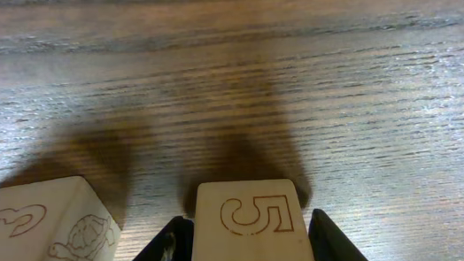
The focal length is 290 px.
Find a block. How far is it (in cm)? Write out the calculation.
Location: (252, 251)
Endpoints: (195, 234), (306, 234)
Apparent size = 306 - 195 = 111 px
True size ≈ 2.9 cm
Depth = focal length · true size / apparent size = 290 · 2.9 / 111 = 7.6 cm
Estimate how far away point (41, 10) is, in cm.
5.9
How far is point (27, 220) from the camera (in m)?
0.075
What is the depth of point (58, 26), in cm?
6.1
